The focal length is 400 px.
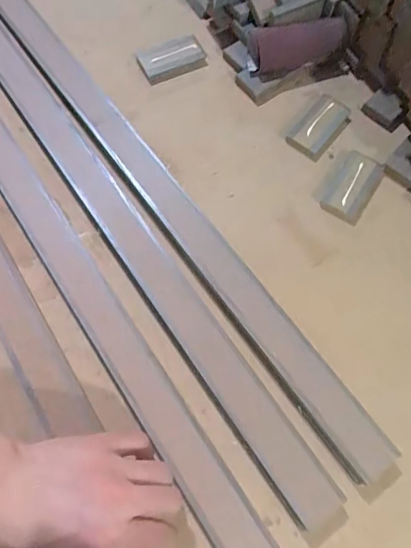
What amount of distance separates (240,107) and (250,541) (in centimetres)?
44.5

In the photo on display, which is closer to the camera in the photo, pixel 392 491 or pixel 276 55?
pixel 392 491

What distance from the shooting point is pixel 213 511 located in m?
0.32

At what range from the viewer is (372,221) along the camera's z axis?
0.44m

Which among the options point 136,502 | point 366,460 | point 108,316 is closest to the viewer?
point 136,502

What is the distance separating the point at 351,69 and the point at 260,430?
0.44 metres

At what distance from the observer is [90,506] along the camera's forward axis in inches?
10.28

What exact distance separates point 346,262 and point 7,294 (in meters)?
0.34

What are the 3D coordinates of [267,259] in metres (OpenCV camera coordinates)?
(0.065, -0.015, 0.423)

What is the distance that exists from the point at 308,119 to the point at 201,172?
0.15m

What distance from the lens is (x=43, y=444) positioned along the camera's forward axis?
0.30 metres

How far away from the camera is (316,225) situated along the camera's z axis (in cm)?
43.8

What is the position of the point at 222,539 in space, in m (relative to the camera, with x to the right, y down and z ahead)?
(0.013, 0.205, 0.310)

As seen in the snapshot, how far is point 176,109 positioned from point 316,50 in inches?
7.38

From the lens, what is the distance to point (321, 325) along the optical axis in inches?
15.79

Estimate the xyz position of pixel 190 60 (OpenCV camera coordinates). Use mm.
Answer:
(-18, -269, 511)

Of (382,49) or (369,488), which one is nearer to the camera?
(369,488)

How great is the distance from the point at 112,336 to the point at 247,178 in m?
0.23

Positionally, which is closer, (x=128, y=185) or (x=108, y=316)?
(x=108, y=316)

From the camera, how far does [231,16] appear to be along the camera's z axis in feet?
1.70

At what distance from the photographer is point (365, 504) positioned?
342 mm

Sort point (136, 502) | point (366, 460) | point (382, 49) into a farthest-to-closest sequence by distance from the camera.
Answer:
1. point (382, 49)
2. point (366, 460)
3. point (136, 502)

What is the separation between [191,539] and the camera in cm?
32.6
